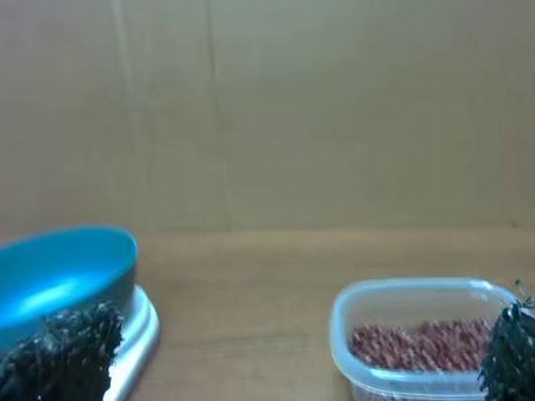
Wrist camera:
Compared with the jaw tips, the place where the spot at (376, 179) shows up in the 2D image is higher.
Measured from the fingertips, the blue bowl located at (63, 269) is 43cm away.
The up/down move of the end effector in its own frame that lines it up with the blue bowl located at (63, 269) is 19cm down.
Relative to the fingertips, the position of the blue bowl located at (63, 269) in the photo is higher.
